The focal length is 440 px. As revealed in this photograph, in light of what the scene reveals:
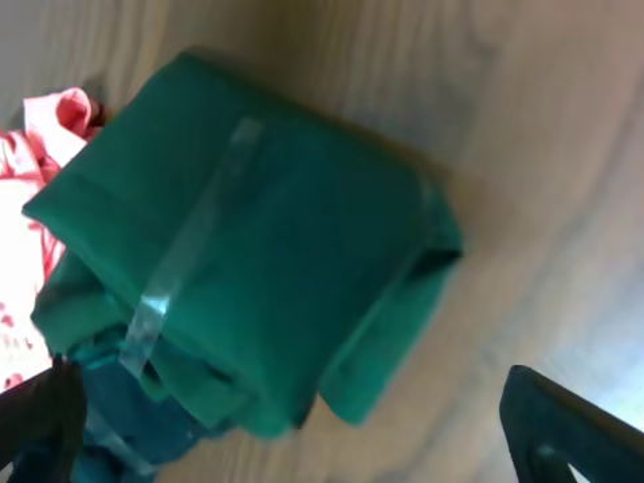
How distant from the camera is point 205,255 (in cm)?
16.9

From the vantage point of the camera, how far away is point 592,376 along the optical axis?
0.560 ft

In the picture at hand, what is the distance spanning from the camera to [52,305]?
18.1 cm

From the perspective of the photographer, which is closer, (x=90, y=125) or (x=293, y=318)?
(x=293, y=318)

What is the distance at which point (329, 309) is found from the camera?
163 millimetres

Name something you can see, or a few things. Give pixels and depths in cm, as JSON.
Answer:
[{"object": "glossy tape strip", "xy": [184, 242], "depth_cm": 17.1}]

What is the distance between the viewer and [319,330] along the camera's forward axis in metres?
0.162

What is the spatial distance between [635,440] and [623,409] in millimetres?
125

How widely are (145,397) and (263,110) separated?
0.161 m

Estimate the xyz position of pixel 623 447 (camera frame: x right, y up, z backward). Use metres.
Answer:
(0.043, -0.030, -0.065)

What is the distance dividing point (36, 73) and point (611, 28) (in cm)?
33.4

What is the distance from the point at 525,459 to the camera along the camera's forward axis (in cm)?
9.0

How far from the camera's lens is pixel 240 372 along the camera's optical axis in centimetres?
16.3

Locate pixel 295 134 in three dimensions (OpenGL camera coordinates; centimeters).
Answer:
(-1.1, 4.5, -18.2)

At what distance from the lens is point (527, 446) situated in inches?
3.50

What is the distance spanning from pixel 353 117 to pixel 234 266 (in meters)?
0.088

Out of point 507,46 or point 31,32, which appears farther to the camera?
point 31,32

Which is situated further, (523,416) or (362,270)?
(362,270)
